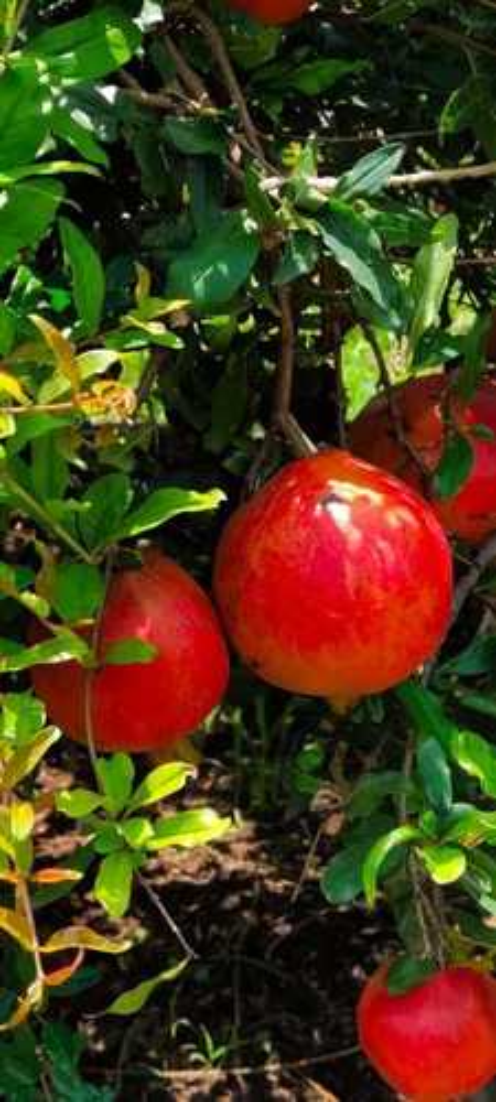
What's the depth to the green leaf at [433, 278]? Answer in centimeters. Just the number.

97

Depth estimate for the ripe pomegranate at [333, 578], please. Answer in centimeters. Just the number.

91

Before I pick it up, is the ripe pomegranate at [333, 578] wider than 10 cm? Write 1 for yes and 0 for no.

0

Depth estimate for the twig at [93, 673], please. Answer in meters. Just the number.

0.92

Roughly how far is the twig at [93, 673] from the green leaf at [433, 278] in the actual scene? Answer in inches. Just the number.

8

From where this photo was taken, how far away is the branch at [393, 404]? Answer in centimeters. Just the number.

101

